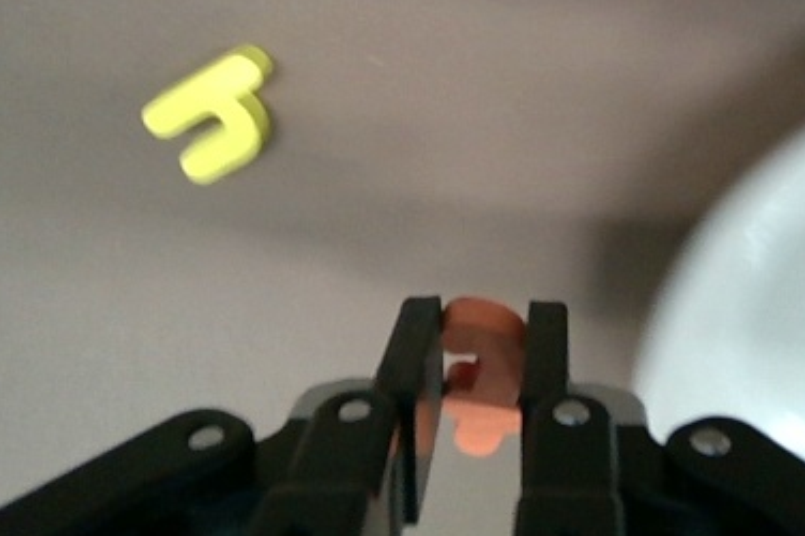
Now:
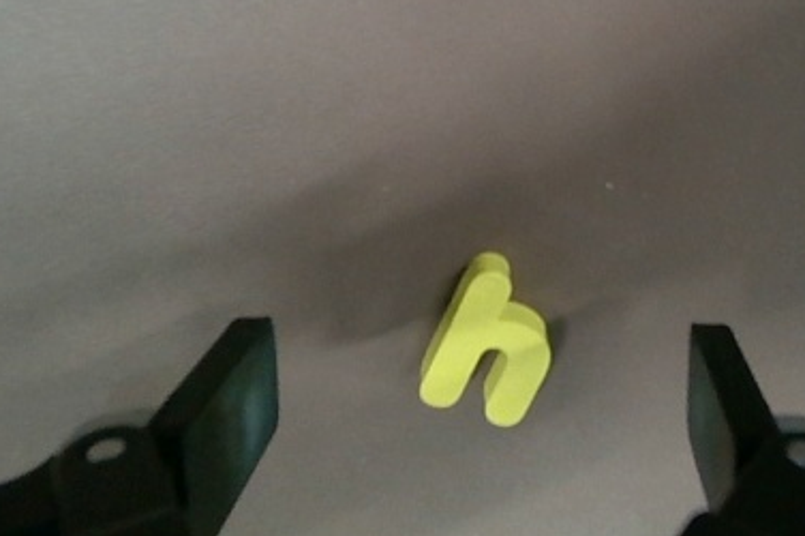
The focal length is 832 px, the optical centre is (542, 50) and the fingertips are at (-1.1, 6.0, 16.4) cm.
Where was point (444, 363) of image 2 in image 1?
[173, 103]
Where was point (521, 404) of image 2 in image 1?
[213, 168]
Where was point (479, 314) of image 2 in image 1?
[222, 84]
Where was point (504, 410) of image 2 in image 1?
[198, 166]
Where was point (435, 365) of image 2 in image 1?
[165, 100]
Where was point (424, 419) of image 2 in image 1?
[136, 134]
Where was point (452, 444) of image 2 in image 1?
[143, 168]
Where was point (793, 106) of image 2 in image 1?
[541, 91]
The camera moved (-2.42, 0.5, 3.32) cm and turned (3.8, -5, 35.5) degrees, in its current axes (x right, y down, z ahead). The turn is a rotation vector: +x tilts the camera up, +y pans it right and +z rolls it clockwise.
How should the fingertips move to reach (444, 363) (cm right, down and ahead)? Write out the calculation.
Match in image 1: (173, 103)
Lens distortion: small
With the camera's turn undone = (173, 103) rotated by (-3.8, 5, -35.5) degrees = (361, 333)
Disparity in x = 361 − 444 = -83 px
Pixels from centre = 361 − 542 = -181 px
Depth = (focal length × move right − pixels from centre × move ahead) / disparity = (832 × (-2.42) − (-181) × 3.32) / (-83) = (-2013.44 − (-600.92)) / (-83) = -1412.52 / (-83) = 17.0 cm
Right of the camera = (x − centre x) × depth / focal length = (444 − 542) × 17.0 / 832 = -2.0 cm
Down from the camera = (y − centre y) × depth / focal length = (363 − 50) × 17.0 / 832 = 6.4 cm
From the fingertips = (right, down, depth) − fingertips = (-2.0, 6.4, 17.0) − (-1.1, 6.0, 16.4) = (-0.9, 0.4, 0.6) cm
Is that point where the fingertips would close? maybe
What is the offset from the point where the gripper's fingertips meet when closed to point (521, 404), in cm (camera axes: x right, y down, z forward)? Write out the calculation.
Match in image 1: (213, 168)
Lens distortion: small
With the camera's turn undone = (213, 168) rotated by (-3.8, 5, -35.5) degrees = (428, 365)
Disparity in x = 428 − 521 = -93 px
Pixels from centre = 428 − 542 = -114 px
Depth = (focal length × move right − pixels from centre × move ahead) / disparity = (832 × (-2.42) − (-114) × 3.32) / (-93) = (-2013.44 − (-378.48)) / (-93) = -1634.96 / (-93) = 17.6 cm
Right of the camera = (x − centre x) × depth / focal length = (521 − 542) × 17.6 / 832 = -0.4 cm
Down from the camera = (y − centre y) × depth / focal length = (404 − 50) × 17.6 / 832 = 7.5 cm
From the fingertips = (right, down, depth) − fingertips = (-0.4, 7.5, 17.6) − (-1.1, 6.0, 16.4) = (0.7, 1.5, 1.2) cm
Is that point where the fingertips would close? maybe
